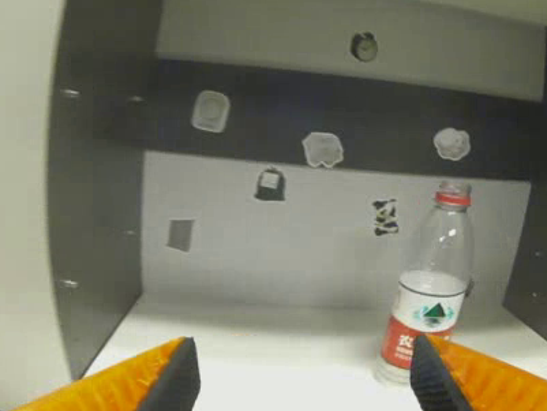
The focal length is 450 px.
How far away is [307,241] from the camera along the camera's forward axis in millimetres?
521

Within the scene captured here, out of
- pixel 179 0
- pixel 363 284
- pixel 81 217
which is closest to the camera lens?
pixel 81 217

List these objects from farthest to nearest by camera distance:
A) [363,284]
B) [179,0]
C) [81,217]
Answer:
[363,284] → [179,0] → [81,217]

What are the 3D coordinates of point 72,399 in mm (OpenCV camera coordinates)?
(-58, 66, 105)

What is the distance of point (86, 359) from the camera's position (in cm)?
34.2

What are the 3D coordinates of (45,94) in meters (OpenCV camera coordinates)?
(-0.121, -0.060, 0.201)

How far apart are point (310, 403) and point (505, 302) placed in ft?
1.144

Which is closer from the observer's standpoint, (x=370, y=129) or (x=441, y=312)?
(x=441, y=312)

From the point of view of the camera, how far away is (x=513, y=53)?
46.3 cm

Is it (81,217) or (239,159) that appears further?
(239,159)

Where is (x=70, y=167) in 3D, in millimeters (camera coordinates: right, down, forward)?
(-147, -26, 290)

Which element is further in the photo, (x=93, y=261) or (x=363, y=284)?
(x=363, y=284)

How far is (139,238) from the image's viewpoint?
504 millimetres

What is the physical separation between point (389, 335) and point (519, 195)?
0.296 m

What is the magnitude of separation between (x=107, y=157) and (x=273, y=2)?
27.4 cm

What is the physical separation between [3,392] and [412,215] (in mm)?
469

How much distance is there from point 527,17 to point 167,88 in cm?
45.2

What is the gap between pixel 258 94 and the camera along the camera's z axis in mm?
473

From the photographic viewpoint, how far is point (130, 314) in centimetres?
47.1

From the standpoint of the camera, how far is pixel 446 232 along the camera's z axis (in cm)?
32.7

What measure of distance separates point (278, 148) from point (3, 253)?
35.4cm

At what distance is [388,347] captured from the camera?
0.368 metres

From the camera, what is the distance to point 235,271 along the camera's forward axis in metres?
0.529
